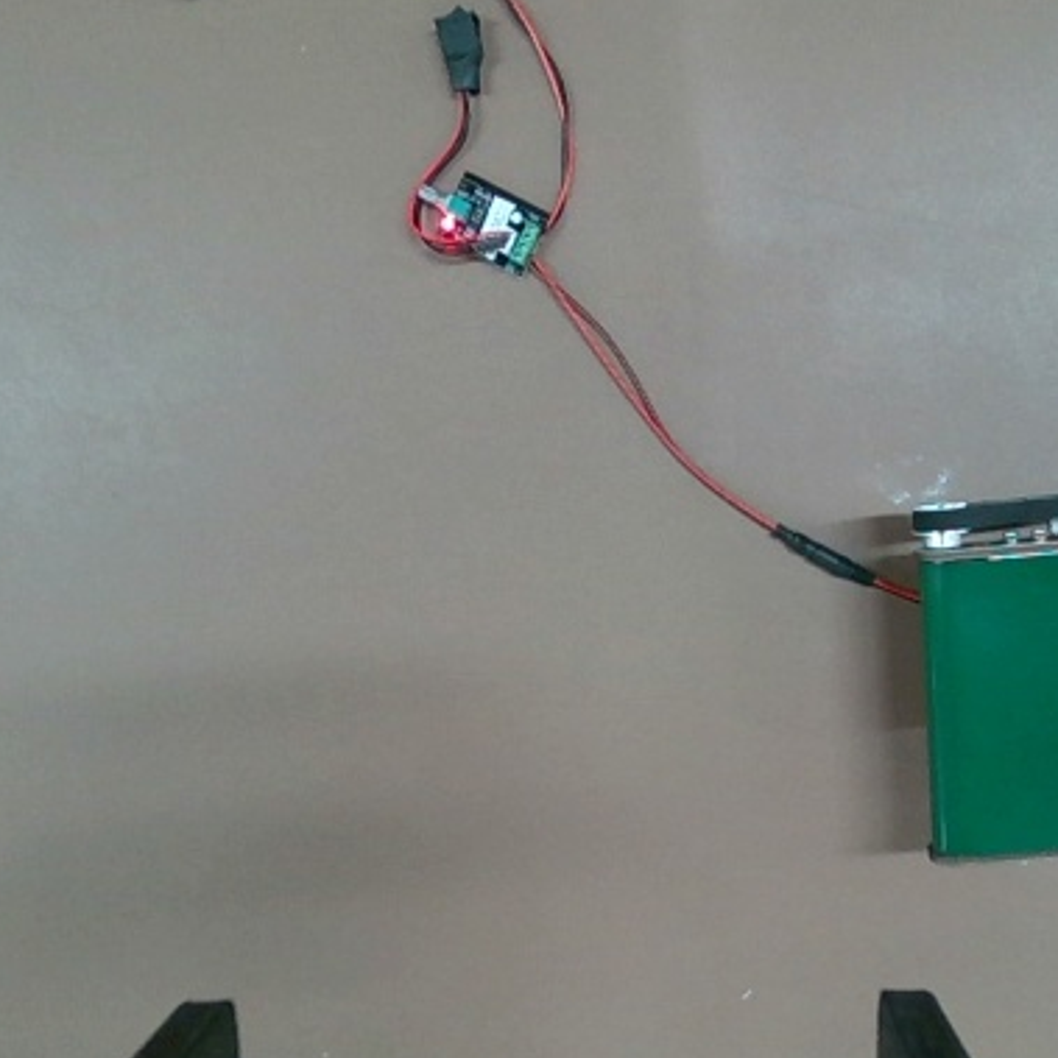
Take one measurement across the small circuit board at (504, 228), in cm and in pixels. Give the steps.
Real span: about 5.2 cm
Endpoints: (447, 198), (538, 247)
Apparent span = sqrt((538 - 447)^2 + (247 - 198)^2) = 103 px
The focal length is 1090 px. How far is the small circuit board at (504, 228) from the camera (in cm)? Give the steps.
Distance from the camera = focal length * real span / apparent span = 1090 * 5.2 / 103 = 55.0 cm
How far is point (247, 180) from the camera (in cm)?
55.5
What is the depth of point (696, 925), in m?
0.617
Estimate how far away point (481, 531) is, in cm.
58.4
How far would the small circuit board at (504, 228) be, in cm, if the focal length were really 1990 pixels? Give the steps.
Distance from the camera = focal length * real span / apparent span = 1990 * 5.2 / 103 = 100.5 cm
